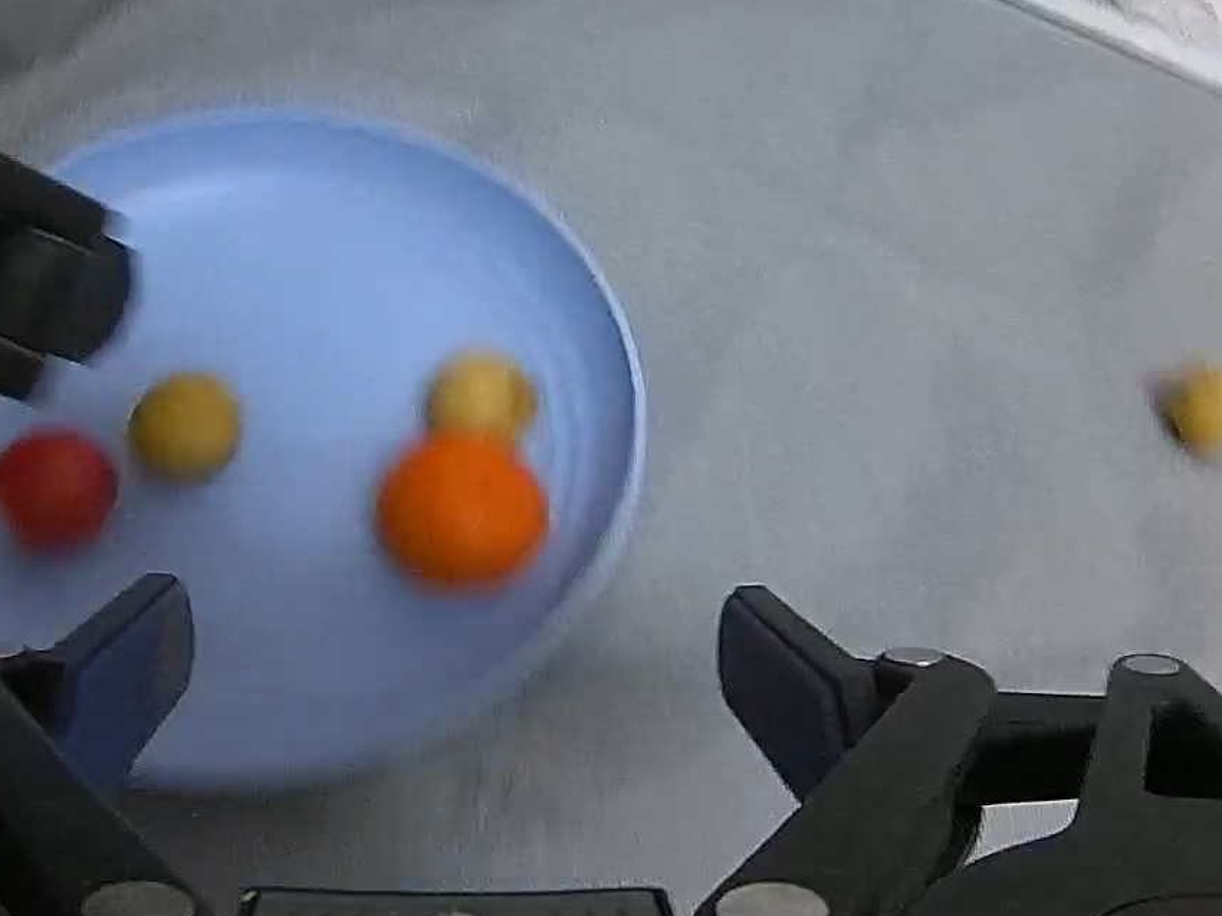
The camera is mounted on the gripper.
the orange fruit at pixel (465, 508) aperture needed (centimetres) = 3.8
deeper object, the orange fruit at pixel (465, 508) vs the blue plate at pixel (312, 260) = blue plate
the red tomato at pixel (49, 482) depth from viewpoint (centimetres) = 23.3
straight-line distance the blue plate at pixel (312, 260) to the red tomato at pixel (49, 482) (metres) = 0.100
